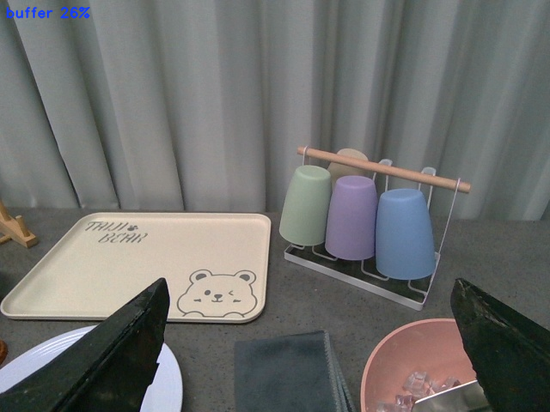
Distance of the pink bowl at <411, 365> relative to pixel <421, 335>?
35mm
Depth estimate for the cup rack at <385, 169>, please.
489mm
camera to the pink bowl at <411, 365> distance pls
347mm
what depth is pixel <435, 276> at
548mm
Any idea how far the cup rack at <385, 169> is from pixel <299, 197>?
130mm
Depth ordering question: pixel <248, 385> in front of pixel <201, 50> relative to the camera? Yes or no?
Yes
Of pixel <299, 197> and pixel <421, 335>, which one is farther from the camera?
Pixel <299, 197>
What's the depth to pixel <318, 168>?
510mm
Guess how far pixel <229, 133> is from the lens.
630mm
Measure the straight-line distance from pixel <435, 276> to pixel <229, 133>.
431mm
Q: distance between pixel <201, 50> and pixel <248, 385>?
502mm
